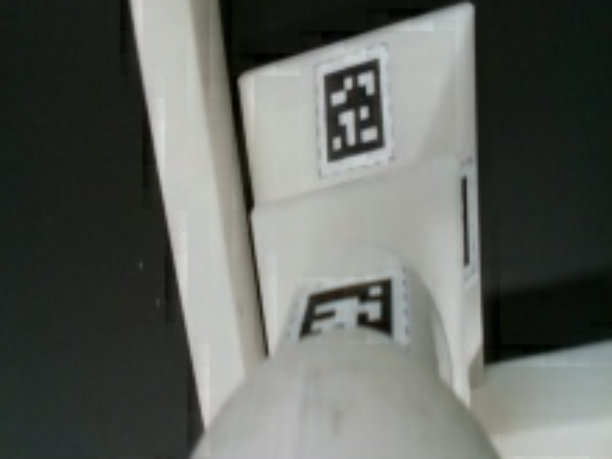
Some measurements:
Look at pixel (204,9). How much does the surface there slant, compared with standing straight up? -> 2 degrees
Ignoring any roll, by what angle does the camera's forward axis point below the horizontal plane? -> 72 degrees
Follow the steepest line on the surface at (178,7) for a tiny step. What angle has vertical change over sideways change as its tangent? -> 5 degrees
